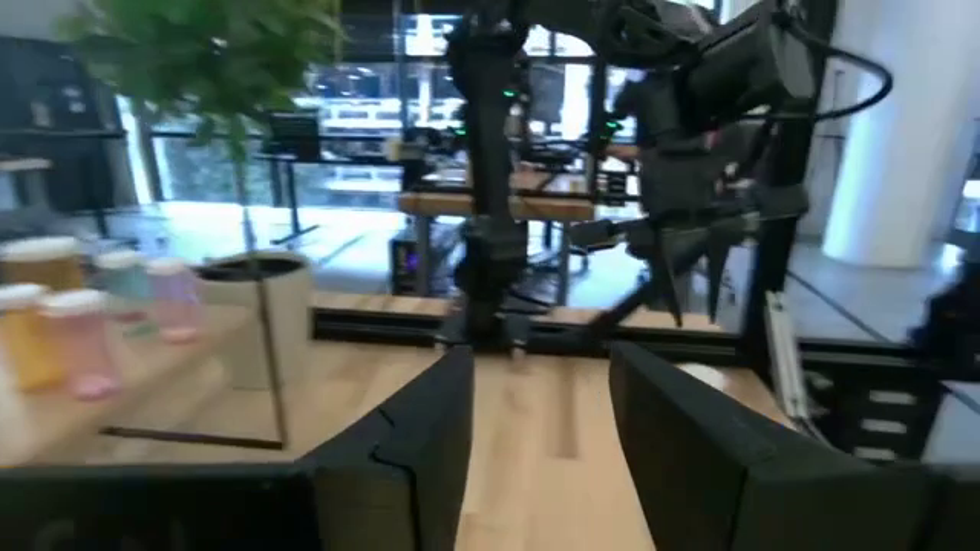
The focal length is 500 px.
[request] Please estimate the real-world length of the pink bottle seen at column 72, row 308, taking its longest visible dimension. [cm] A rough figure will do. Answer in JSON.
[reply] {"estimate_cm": 6}
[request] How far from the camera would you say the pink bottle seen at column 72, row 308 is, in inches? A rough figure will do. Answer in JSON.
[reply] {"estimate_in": 11}
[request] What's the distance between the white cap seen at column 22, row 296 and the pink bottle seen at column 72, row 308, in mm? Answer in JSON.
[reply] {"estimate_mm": 41}
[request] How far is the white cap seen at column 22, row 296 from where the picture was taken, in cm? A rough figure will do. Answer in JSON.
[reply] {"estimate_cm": 29}
